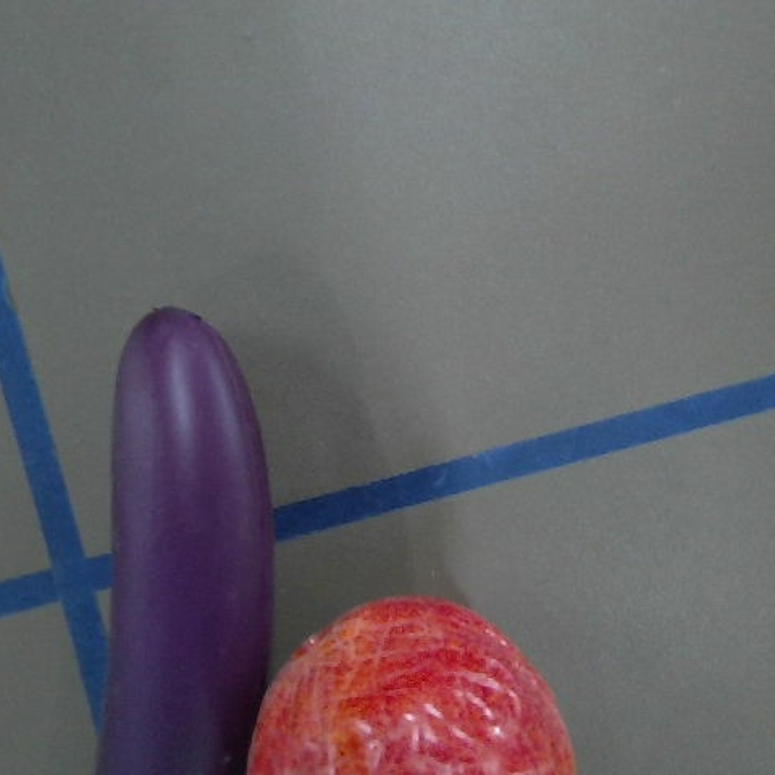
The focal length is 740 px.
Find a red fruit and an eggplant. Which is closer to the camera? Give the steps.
Red fruit: pixel (410, 685), depth ≈ 15.3 cm
Eggplant: pixel (192, 512), depth ≈ 18.1 cm
Depths: 15.3 < 18.1
Closer to the camera: red fruit
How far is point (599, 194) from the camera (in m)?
0.217
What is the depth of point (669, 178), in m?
0.218
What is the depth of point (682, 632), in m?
0.218
